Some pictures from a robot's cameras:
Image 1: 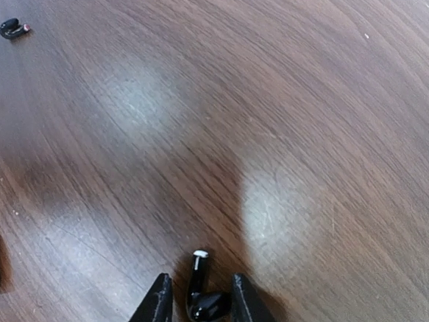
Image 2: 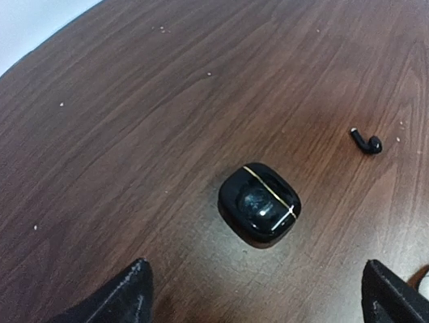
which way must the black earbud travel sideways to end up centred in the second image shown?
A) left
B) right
A

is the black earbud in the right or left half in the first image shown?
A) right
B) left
B

